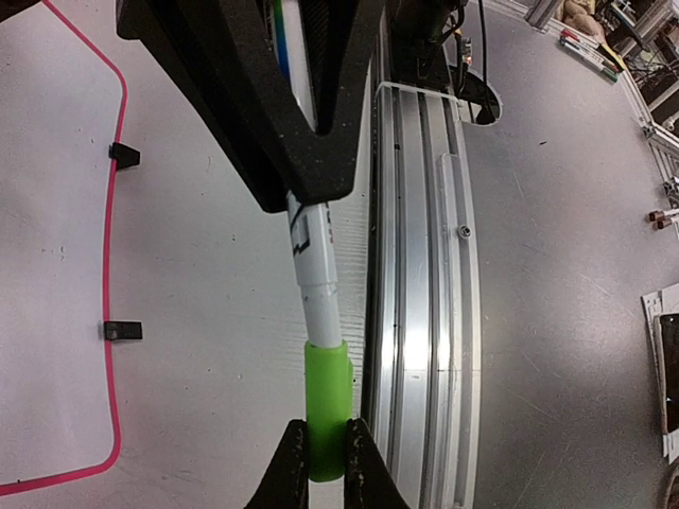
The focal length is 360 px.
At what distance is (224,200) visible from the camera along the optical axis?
30.0 centimetres

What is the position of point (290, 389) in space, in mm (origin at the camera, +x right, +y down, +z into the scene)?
(-30, 106, 257)

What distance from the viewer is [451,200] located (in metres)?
0.322

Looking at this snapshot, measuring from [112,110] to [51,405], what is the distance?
0.250 metres

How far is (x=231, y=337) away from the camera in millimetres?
263

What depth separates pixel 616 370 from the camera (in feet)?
0.959

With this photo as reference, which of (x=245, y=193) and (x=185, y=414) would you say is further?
(x=245, y=193)

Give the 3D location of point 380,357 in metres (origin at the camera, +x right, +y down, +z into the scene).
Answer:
(0.038, 0.085, 0.268)

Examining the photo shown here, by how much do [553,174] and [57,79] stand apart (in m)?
0.501

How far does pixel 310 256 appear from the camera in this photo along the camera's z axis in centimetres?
8.3

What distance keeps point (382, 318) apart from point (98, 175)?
0.257 metres

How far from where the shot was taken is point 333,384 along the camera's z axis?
0.277ft

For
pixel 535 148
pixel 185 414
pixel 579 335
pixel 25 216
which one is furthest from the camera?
pixel 535 148

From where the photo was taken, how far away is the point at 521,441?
0.836 feet

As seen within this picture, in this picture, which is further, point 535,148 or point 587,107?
point 587,107

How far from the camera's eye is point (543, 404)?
0.269m

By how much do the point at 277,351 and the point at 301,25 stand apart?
0.231 meters

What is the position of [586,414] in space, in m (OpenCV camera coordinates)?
(0.255, 0.165, 0.271)

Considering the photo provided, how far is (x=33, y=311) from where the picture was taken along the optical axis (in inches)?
6.45

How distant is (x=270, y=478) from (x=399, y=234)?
0.849 feet

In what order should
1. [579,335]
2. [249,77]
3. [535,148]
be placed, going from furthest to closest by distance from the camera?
[535,148]
[579,335]
[249,77]

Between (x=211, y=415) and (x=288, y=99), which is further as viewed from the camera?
(x=211, y=415)

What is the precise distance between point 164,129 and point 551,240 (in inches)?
16.03
